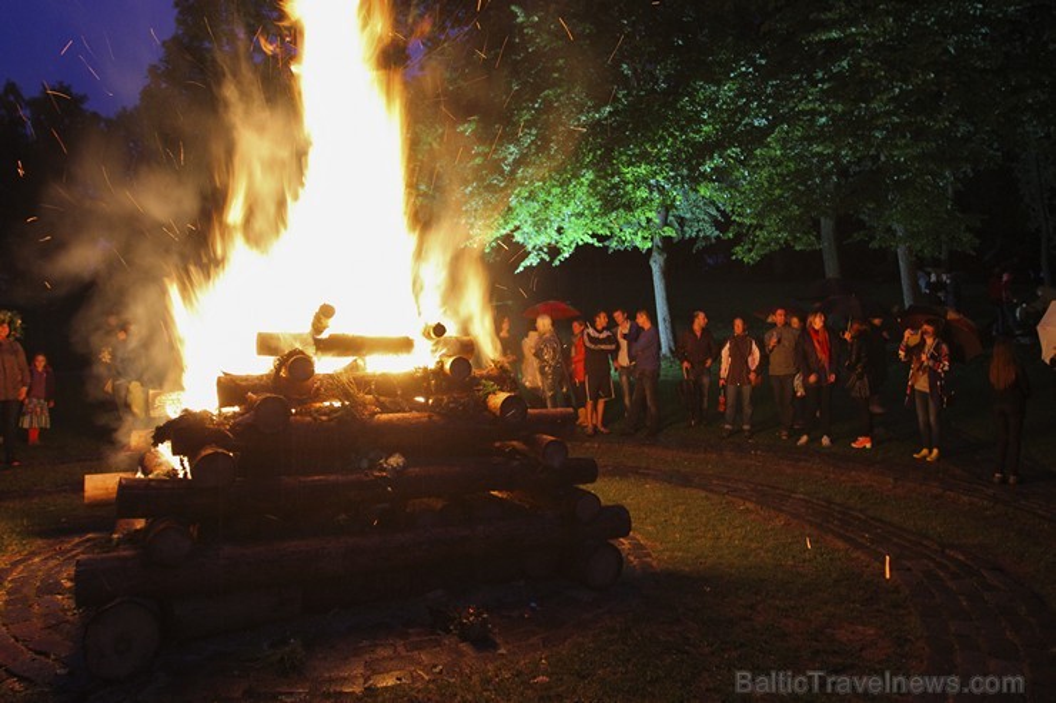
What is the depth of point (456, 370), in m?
8.844
